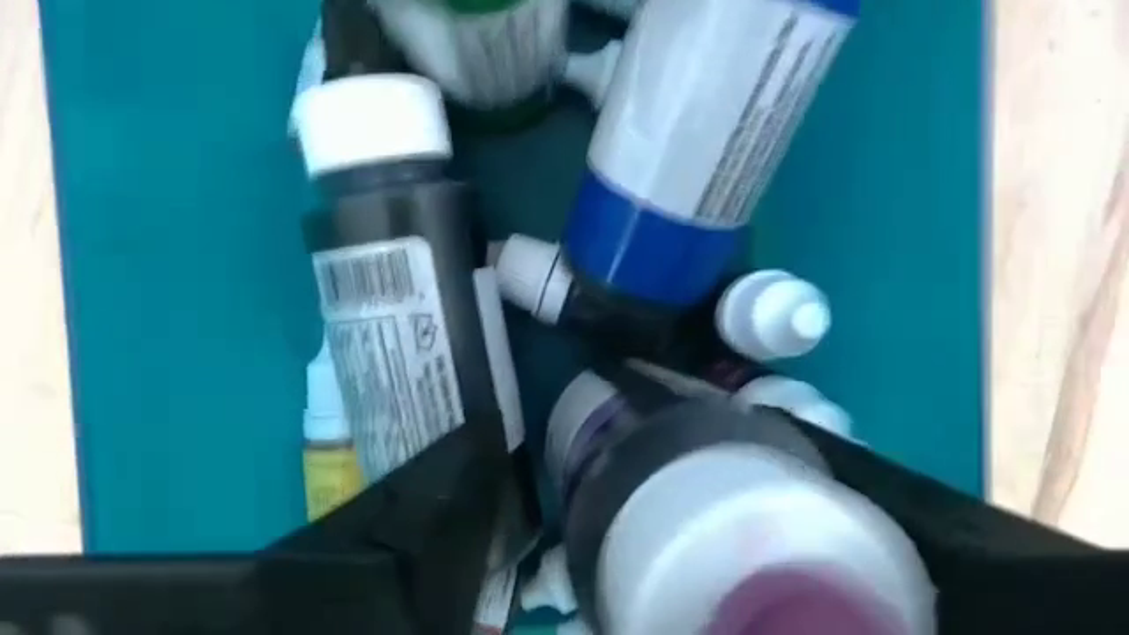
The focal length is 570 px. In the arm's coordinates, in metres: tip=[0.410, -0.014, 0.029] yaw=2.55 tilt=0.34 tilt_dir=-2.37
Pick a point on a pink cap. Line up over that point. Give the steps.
Pink cap: pixel (759, 547)
Where the gripper would land: (622, 422)
Gap right in the picture ≈ 0.003 m
Gap up in the picture ≈ -0.001 m
Picture right, in the arm's axes = (cos(yaw), sin(yaw)) = (cos(2.55), sin(2.55)) = (-0.830, 0.558)
Picture up, in the arm's axes = (-sin(yaw), cos(yaw)) = (-0.558, -0.830)
Move = gap right · picture right + gap up · picture up = 0.003 · (-0.830, 0.558) + (-0.001) · (-0.558, -0.830) = (-0.002, 0.003) m
Goal = tip + move = (0.410, -0.014) + (-0.002, 0.003) = (0.408, -0.011) m
Length of the move = √((-0.002)² + 0.003²) = 0.004 m
Lined up to begin with (within 0.02 m)? 0.004 < 0.02, so yes
